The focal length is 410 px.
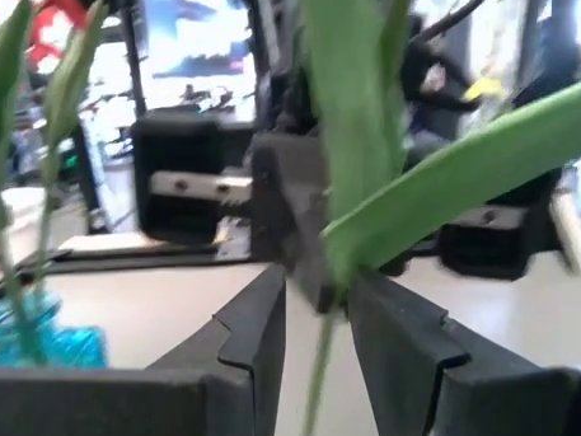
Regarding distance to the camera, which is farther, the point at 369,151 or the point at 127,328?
the point at 127,328

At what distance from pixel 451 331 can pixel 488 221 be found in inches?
5.35

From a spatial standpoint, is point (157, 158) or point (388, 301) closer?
point (388, 301)

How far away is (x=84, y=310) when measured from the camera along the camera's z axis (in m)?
0.506

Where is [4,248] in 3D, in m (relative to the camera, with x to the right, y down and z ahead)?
(-0.149, 0.016, 0.209)

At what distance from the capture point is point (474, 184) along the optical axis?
9.1 centimetres

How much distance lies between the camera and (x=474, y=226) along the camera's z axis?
19.2 centimetres

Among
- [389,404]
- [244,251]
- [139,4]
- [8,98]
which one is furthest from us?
[139,4]

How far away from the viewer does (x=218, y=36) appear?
131.1cm

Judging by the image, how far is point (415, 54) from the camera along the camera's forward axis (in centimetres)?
18.1

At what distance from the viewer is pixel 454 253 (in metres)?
0.199

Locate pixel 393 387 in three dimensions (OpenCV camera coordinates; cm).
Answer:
(1.9, 3.1, 7.7)

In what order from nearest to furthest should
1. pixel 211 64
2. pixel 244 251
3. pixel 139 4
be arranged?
1. pixel 244 251
2. pixel 139 4
3. pixel 211 64

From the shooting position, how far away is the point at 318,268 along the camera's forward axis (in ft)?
0.427

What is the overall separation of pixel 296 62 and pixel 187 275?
1.372ft

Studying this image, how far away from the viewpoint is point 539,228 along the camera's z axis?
7.20 inches

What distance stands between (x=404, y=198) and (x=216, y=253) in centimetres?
54.7

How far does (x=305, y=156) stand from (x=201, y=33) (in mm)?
1199

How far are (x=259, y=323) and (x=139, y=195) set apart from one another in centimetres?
14.2

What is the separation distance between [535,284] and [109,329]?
50.1cm

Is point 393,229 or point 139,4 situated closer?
point 393,229

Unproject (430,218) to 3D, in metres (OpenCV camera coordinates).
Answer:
(0.033, 0.000, 0.097)

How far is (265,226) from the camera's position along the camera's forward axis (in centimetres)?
17.6
